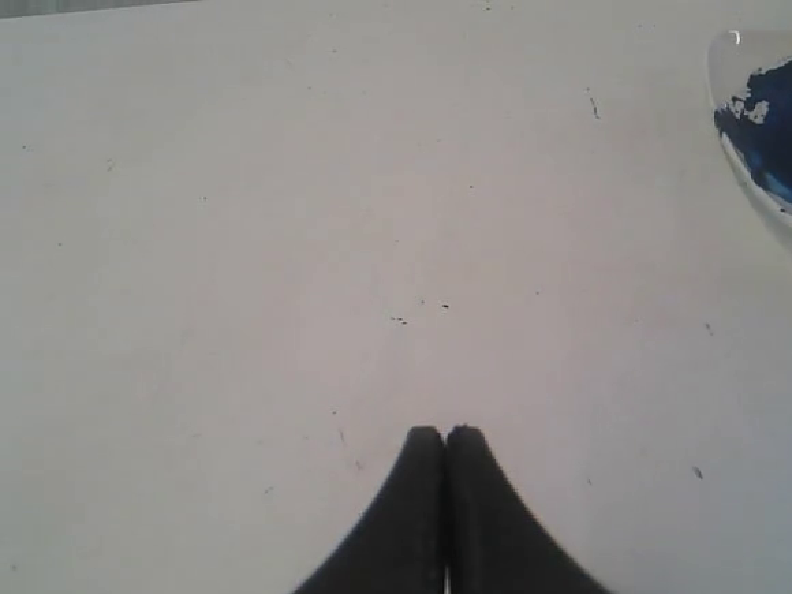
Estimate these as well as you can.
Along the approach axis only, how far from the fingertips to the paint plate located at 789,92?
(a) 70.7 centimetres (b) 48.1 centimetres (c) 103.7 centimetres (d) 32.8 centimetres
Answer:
(d)
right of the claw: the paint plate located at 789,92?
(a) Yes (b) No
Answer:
(a)
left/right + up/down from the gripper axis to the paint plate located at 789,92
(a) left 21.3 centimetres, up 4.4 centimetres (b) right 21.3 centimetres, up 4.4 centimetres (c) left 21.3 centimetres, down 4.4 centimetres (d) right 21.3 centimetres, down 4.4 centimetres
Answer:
(b)
